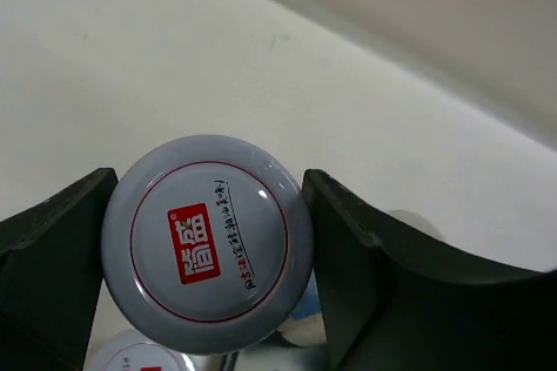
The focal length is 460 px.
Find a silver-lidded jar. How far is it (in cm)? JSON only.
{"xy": [207, 242], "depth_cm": 13.1}
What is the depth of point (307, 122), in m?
0.469
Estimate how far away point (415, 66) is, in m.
0.567
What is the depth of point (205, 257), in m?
0.130
